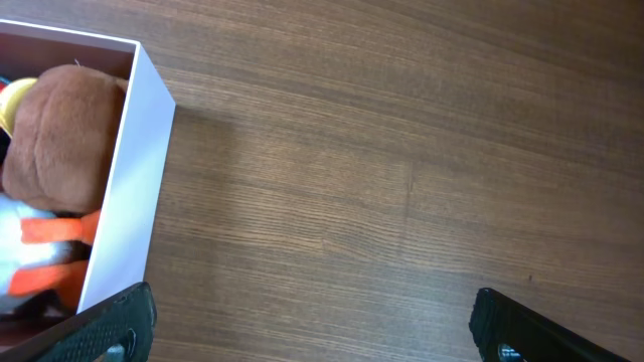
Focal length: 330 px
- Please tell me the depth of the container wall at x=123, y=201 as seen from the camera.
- 0.208 m.
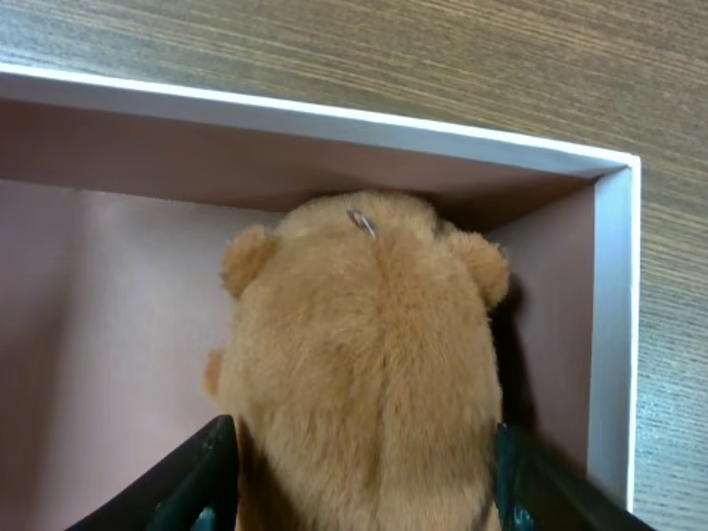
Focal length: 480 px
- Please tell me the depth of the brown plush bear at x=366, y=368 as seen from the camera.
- 0.091 m.
